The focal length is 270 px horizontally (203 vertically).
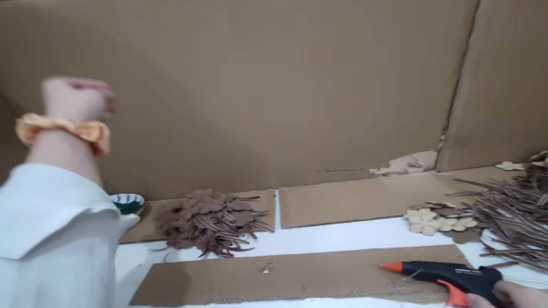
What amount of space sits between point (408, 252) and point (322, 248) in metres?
0.118

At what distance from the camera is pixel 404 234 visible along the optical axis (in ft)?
1.194

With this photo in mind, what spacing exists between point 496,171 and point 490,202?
15.8cm

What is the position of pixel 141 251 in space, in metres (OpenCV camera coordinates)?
(-0.219, 0.212, 0.416)

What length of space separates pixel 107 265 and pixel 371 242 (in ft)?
1.066

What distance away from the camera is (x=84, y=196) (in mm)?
195

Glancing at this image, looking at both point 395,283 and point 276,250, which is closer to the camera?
point 395,283

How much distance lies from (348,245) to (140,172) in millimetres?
517

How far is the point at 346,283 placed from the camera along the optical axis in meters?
0.283

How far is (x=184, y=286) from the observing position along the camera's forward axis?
0.313 meters

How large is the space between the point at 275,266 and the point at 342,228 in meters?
0.135

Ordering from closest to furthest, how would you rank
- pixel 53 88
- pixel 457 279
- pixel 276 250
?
pixel 457 279 < pixel 53 88 < pixel 276 250

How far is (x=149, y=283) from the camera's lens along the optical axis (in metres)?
0.327

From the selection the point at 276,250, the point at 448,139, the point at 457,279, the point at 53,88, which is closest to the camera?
the point at 457,279

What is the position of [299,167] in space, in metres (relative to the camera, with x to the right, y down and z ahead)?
(0.057, 0.040, 0.594)

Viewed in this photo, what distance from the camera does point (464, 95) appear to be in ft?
1.660

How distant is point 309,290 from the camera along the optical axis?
0.923ft

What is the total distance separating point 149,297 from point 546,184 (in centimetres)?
63.5

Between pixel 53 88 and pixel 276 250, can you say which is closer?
pixel 53 88

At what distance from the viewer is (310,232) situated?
400 mm

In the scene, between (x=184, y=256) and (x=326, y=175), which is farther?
(x=326, y=175)

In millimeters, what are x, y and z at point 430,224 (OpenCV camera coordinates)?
(234, 137, 366)

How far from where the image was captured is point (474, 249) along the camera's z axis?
1.020 feet
